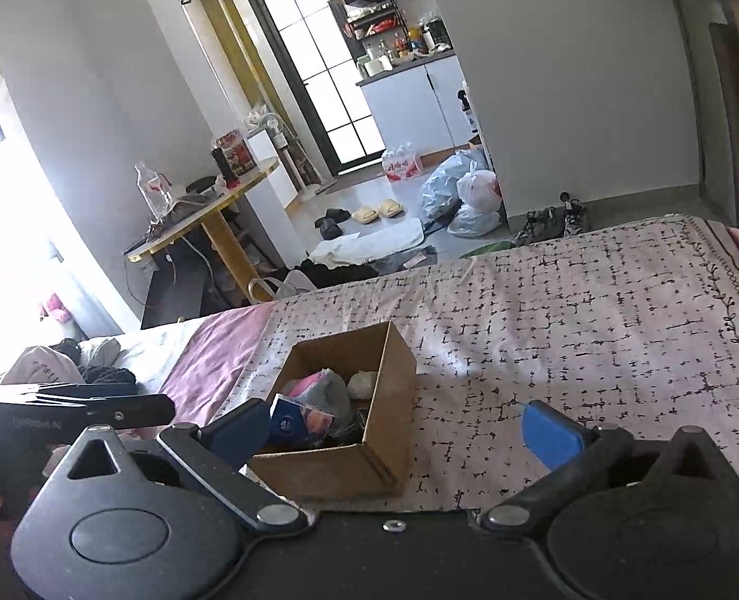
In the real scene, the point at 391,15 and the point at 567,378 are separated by 303 cm, point to point.
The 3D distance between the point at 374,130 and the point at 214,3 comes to 196 cm.
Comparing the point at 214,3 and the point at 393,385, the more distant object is the point at 214,3.
